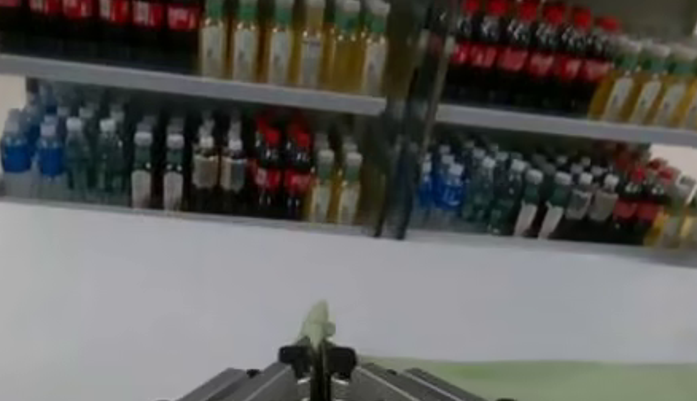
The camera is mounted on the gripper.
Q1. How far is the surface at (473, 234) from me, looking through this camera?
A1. approx. 4.7 feet

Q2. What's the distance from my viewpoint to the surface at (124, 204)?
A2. approx. 4.0 feet

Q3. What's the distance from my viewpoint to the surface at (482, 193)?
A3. approx. 4.6 feet

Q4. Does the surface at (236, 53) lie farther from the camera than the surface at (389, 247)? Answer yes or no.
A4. yes

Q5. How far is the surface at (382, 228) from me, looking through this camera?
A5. approx. 4.2 feet

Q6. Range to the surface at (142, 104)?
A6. approx. 4.4 feet

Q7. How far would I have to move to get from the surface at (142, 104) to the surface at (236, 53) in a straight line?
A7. approx. 1.2 feet

